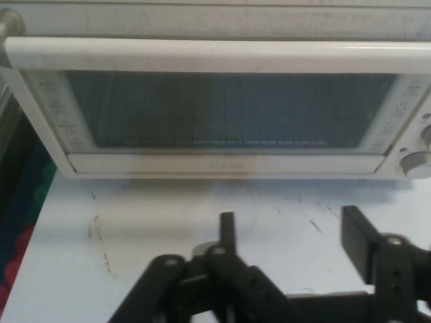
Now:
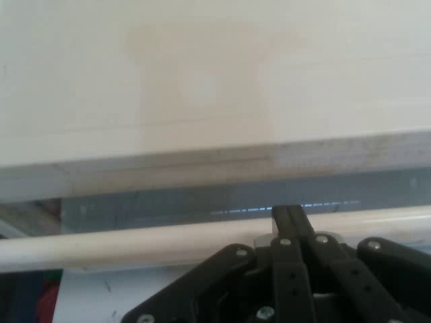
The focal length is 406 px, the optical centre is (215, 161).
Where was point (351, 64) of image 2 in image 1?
out of view
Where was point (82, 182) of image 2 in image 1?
[94, 15]
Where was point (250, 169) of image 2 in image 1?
[231, 19]
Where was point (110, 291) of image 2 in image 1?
[94, 199]
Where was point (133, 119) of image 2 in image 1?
out of view
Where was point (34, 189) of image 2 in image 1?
[54, 18]
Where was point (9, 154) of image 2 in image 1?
out of view
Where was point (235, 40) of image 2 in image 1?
out of view
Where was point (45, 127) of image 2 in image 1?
out of view
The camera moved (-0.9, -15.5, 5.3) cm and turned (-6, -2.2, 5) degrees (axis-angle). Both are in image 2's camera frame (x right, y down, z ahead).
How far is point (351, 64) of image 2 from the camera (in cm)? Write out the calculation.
Match in image 1: out of view, so can't triangulate
Depth by eye ≈ 25.9 cm
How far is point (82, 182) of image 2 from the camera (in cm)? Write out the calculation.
Match in image 1: (94, 15)
Lens distortion: small
Corrected for the turn = (94, 15) rotated by (6, 2.2, -5) degrees = (91, -22)
Disparity in y = -22 − 182 = -204 px
Pixels from centre = -22 − 161 = -183 px
Depth = (focal length × move down − pixels from centre × move ahead) / disparity = (406 × (-15.5) − (-183) × 5.3) / (-204) = (-6293 − (-969.9)) / (-204) = -5323.1 / (-204) = 26.1 cm
